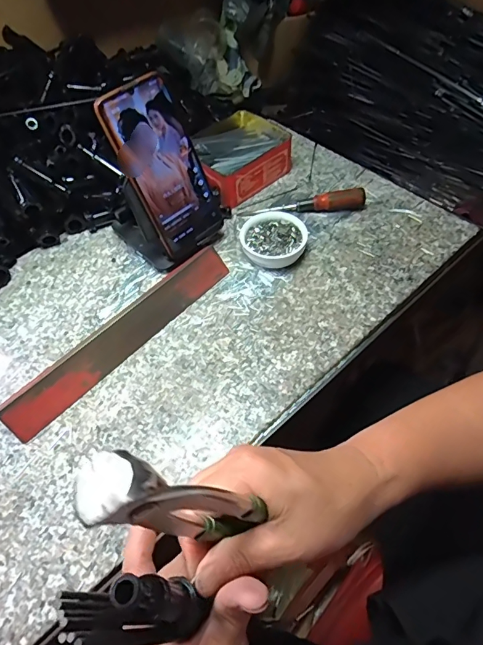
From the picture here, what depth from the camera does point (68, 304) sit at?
1.530 feet

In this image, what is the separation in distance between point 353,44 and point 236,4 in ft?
0.70

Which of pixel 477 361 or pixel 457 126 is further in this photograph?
pixel 477 361

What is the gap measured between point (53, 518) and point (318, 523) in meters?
0.22

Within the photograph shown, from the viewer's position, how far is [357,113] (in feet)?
2.14

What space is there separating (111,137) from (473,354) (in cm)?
80.7

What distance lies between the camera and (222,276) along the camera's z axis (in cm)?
47.6

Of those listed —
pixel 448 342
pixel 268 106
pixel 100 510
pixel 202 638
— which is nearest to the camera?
pixel 202 638

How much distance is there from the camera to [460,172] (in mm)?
557

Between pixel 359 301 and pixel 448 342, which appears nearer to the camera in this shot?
pixel 359 301

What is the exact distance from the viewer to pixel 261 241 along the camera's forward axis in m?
0.49

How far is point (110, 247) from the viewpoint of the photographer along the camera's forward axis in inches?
20.36

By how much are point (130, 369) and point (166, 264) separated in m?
0.13

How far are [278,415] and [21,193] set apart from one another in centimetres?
37.7

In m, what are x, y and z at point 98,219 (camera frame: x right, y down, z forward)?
(-0.175, -0.126, 0.525)

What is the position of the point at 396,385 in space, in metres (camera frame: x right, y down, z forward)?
(0.213, 0.087, 0.589)

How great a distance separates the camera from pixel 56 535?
331 millimetres

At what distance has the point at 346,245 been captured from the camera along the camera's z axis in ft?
1.64

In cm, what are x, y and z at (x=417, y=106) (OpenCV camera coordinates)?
(24.2, -29.7, 59.0)

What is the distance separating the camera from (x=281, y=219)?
0.49m

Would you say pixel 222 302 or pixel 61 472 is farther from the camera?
pixel 222 302

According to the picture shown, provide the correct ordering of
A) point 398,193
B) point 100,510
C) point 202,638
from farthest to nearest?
point 398,193, point 100,510, point 202,638

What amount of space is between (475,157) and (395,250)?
18.8 centimetres
